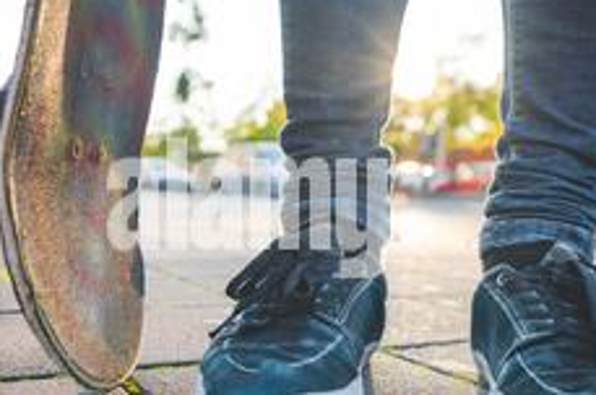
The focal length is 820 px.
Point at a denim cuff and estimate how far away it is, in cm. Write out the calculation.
Location: (534, 235)
Edges: (482, 232), (594, 237)
Apparent size = √((594 − 482)² + (237 − 232)²) = 112 px
Physical size ≈ 8.0 cm
Depth = focal length × physical size ÷ apparent size = 820 × 8.0 ÷ 112 = 58.6 cm
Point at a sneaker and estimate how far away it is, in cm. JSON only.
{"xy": [579, 375], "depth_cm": 45.9}
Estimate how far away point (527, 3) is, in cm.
58.6
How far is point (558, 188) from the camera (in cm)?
57.5
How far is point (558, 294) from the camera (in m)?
0.516
